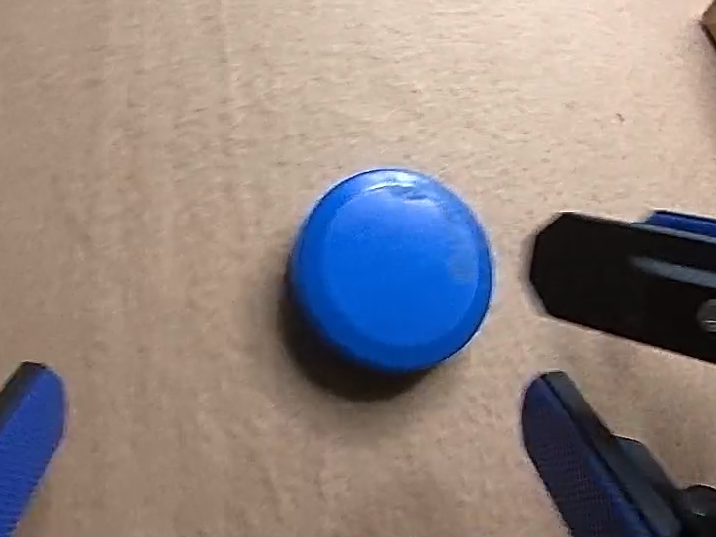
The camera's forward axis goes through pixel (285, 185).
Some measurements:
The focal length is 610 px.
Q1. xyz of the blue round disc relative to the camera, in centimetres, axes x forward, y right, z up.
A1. (13.8, 2.3, -1.6)

